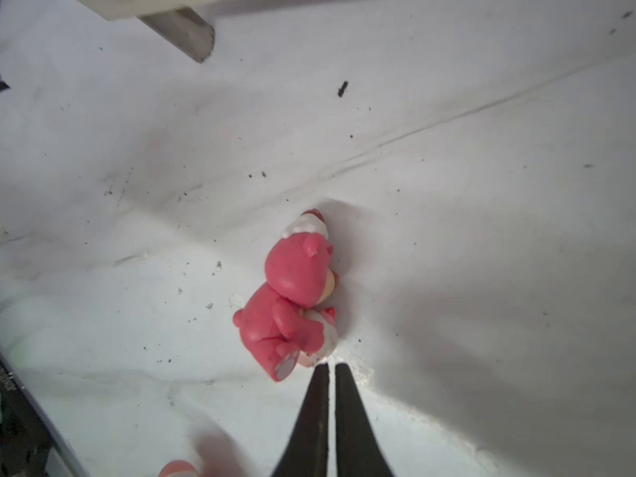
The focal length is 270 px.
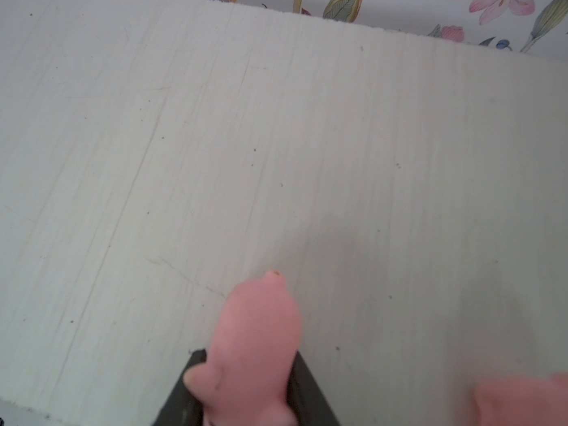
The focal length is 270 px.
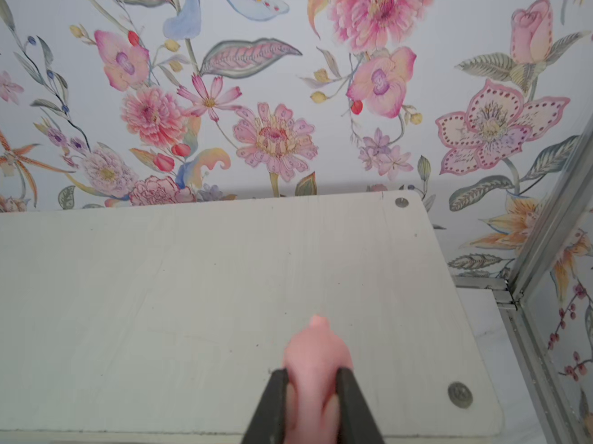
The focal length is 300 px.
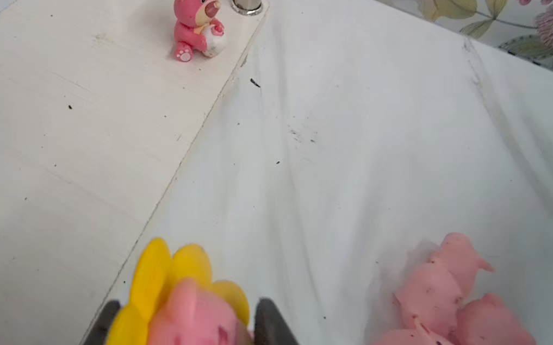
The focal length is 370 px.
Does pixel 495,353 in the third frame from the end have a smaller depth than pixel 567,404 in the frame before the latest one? yes
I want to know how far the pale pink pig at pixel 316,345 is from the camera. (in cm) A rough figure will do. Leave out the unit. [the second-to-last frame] 9
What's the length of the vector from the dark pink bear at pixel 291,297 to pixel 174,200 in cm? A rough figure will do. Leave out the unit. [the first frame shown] 13
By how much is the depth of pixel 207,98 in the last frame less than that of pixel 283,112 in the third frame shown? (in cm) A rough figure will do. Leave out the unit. 23
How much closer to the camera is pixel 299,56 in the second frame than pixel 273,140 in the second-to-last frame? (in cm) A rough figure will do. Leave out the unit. 39
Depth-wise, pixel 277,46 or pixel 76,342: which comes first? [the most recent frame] pixel 76,342
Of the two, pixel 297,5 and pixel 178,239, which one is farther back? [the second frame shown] pixel 297,5
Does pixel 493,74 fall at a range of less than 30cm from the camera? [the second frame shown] yes
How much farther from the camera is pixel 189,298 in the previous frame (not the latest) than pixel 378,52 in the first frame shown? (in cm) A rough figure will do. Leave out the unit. 11
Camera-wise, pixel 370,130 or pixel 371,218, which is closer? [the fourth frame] pixel 371,218
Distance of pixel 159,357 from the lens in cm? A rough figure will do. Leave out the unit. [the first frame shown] 20
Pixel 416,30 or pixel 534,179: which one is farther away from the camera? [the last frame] pixel 416,30
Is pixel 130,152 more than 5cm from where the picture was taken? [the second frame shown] yes
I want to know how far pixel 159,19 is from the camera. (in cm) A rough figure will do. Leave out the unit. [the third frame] 44
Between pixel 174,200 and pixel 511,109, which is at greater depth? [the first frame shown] pixel 174,200
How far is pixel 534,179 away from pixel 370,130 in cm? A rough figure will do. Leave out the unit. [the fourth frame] 15
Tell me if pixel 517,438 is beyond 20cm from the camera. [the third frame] yes
